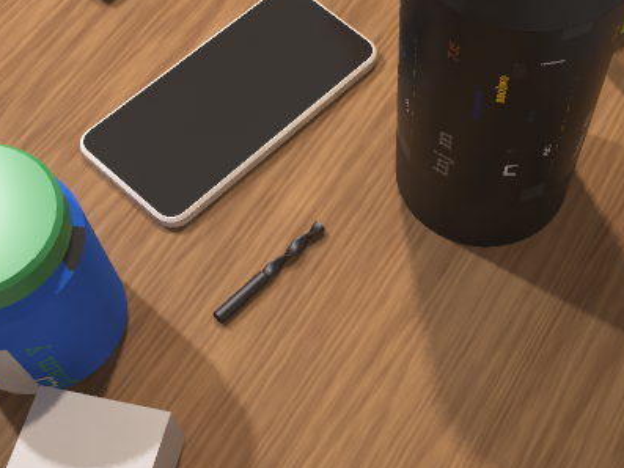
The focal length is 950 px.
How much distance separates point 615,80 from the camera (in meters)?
0.502

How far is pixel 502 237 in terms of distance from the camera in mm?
450

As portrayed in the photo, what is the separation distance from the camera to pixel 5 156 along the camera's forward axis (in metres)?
0.381

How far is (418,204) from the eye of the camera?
1.493ft

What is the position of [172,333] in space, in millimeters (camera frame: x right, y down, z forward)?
(-63, 46, 446)

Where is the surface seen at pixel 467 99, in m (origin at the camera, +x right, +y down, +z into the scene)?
(0.059, -0.052, 0.364)

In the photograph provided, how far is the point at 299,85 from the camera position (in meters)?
0.500

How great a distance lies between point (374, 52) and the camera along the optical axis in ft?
1.671

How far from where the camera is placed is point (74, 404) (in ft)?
1.305

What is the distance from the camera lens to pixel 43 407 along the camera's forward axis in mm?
398

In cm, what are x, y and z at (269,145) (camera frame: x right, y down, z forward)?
(-2.0, -4.4, 48.5)

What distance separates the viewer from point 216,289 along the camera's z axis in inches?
17.93
